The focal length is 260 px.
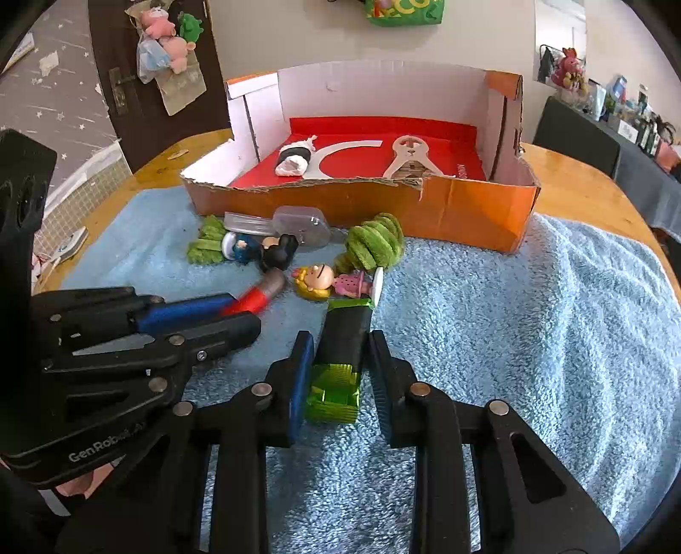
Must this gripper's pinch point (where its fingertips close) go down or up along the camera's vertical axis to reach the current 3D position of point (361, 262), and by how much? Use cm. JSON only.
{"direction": "up", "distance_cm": 4.1}

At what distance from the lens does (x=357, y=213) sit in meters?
0.159

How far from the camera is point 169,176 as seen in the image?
0.352 m

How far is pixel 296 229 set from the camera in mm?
161

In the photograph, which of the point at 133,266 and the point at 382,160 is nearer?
the point at 133,266

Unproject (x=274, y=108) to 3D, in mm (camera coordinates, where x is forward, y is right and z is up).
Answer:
(299, -86, 221)

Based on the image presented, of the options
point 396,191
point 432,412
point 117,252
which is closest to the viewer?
point 432,412

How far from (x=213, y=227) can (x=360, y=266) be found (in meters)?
0.109

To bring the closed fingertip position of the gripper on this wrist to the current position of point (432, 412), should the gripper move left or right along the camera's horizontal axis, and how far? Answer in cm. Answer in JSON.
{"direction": "right", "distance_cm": 2.6}

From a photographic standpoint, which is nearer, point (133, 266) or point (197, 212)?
point (133, 266)

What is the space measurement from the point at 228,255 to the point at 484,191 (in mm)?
165

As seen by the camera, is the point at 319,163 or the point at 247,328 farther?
the point at 319,163

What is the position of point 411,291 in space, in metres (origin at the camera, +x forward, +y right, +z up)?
(0.143, 0.041, -0.011)

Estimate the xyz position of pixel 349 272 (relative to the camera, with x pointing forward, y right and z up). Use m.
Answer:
(0.143, 0.006, 0.000)

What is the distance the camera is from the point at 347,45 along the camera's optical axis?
92.4 centimetres

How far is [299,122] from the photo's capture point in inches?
12.79

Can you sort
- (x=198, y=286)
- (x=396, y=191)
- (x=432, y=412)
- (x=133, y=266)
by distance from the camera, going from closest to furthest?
1. (x=432, y=412)
2. (x=396, y=191)
3. (x=198, y=286)
4. (x=133, y=266)

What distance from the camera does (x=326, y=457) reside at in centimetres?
8.8

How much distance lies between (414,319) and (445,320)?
1.7 centimetres

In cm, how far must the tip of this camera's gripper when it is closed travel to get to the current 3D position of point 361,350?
2.3

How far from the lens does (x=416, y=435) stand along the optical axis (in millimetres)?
63

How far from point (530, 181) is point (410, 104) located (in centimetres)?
21.0

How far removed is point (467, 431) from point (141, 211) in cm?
38.2

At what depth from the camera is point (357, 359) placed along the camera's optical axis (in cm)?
10.3

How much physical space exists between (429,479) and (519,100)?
0.227 meters

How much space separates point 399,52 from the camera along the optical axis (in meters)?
0.880

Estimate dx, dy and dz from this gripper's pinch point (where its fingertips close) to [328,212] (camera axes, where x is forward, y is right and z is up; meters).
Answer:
(0.034, -0.007, 0.074)
